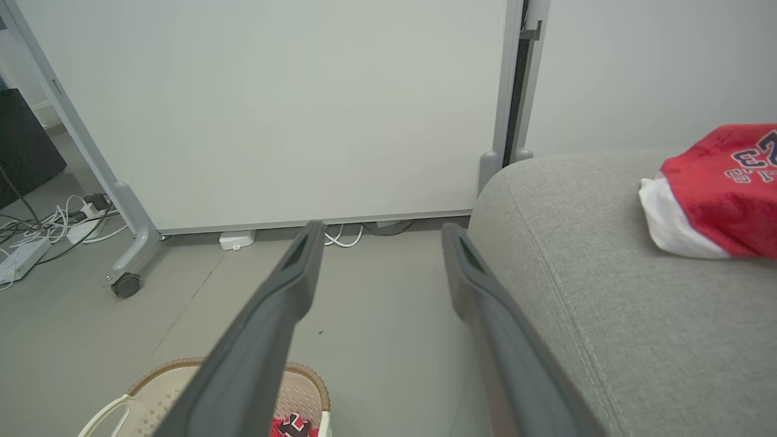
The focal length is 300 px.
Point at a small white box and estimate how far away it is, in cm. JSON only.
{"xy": [238, 238], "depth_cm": 87.0}
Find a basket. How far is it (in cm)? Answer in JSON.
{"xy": [149, 398], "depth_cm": 40.1}
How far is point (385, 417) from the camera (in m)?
0.477
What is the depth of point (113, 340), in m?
0.644
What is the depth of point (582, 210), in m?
0.296
